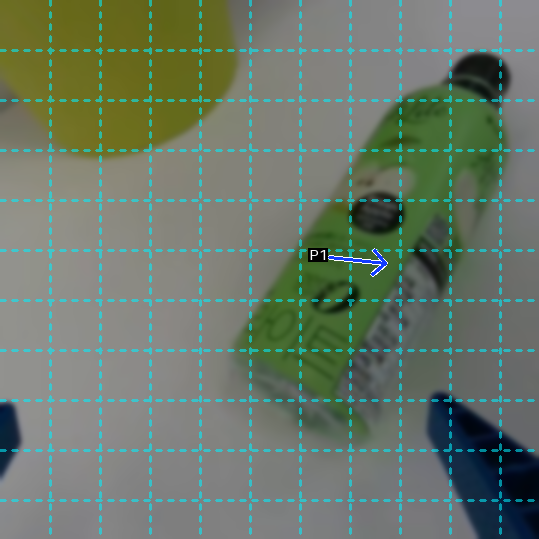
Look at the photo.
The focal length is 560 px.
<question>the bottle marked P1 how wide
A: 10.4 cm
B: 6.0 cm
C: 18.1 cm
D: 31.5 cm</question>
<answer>B</answer>
